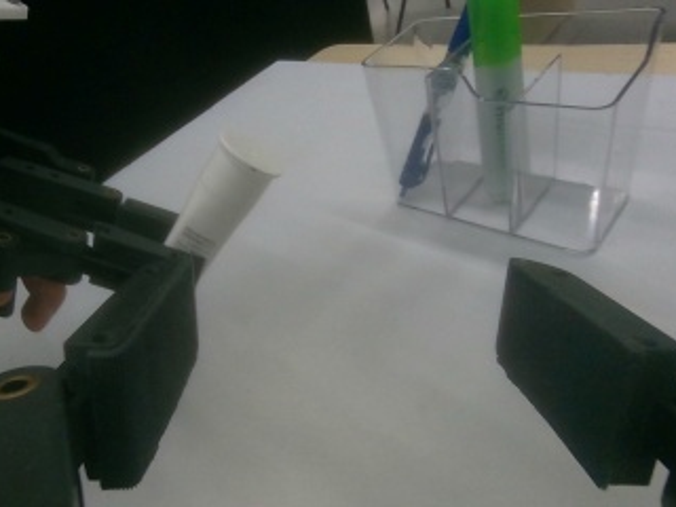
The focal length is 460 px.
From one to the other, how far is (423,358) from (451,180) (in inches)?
4.20

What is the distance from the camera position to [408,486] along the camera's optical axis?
18.9cm

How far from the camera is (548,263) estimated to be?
254 mm

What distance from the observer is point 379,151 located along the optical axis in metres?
0.379

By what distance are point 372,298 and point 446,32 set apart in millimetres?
164

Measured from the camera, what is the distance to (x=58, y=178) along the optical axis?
186 millimetres

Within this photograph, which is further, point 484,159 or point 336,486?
point 484,159

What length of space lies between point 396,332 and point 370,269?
51mm

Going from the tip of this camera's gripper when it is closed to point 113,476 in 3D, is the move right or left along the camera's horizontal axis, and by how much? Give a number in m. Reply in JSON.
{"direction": "left", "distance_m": 0.035}

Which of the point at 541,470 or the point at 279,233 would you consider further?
the point at 279,233

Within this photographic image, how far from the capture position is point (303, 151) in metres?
0.412

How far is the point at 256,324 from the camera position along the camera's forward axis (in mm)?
275

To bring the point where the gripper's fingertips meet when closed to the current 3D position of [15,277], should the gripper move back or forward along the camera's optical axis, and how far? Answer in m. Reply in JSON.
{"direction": "forward", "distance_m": 0.034}

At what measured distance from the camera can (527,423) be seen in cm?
19.6

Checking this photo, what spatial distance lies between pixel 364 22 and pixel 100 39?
2.838 feet

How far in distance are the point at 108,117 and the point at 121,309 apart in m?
1.071

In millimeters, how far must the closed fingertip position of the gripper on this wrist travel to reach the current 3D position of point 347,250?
190

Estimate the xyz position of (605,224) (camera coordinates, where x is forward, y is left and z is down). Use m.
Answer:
(0.246, -0.137, -0.015)

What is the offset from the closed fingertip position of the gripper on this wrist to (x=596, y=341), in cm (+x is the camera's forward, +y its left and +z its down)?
(-3.8, -4.0, 0.5)

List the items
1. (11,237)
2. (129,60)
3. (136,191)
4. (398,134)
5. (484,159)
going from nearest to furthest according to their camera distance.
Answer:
(11,237) → (484,159) → (398,134) → (136,191) → (129,60)

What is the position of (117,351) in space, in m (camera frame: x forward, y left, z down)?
(0.063, 0.031, 0.014)

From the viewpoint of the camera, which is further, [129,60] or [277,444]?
[129,60]

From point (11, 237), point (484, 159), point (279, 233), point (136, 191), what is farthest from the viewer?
point (136, 191)

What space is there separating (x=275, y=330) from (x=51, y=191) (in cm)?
13.8

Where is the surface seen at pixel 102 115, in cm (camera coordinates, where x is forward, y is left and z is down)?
(97.1, 51.9, -30.5)

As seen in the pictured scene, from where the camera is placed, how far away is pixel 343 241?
0.310 m

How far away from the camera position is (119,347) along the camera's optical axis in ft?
0.207
